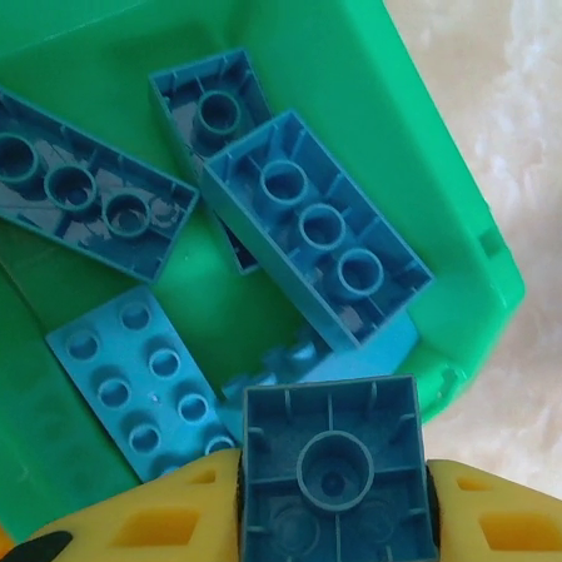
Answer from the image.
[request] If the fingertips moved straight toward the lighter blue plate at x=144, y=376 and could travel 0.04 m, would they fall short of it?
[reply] yes
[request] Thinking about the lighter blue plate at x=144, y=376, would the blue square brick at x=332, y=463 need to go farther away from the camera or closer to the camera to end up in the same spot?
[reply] farther
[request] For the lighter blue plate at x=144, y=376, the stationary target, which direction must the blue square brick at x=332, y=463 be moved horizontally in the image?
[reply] left
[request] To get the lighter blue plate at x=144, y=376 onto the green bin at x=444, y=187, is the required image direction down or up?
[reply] up
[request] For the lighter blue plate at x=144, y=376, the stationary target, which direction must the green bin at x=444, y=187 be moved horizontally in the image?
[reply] left
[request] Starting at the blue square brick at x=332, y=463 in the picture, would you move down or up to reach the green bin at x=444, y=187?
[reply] up
